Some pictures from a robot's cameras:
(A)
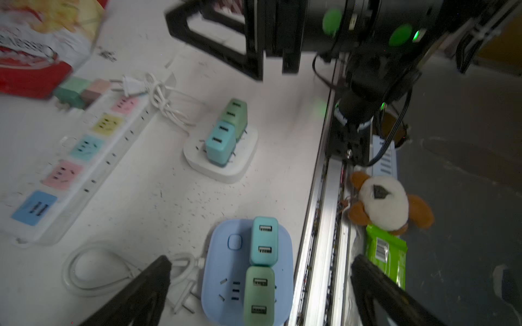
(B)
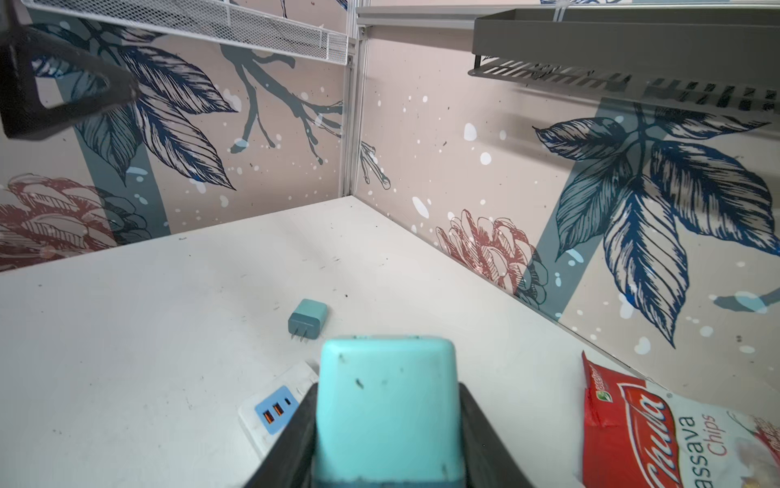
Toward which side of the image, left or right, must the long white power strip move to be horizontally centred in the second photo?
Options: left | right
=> right
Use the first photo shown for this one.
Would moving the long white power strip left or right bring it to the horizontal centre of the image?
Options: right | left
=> right
